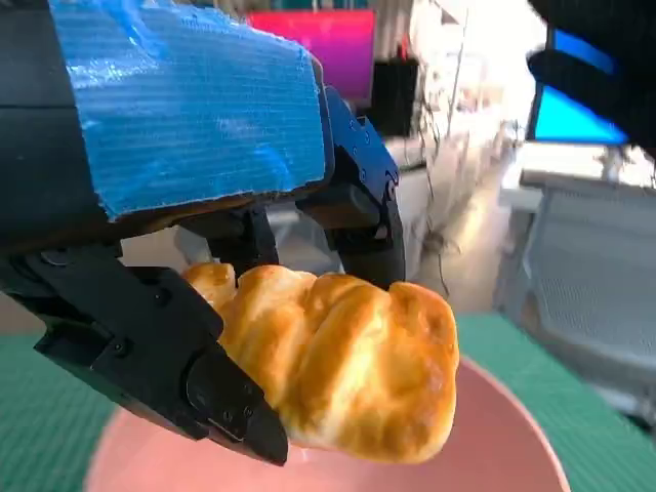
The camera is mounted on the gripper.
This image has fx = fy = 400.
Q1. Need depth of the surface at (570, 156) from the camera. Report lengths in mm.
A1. It's about 1169 millimetres away.

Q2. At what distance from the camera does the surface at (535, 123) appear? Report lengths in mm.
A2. Depth: 1063 millimetres.

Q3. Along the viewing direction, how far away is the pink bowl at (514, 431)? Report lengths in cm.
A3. Around 19.7 centimetres.

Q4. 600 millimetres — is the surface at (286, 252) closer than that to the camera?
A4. No.

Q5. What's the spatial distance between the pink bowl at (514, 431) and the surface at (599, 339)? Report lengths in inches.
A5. The distance is about 34.4 inches.

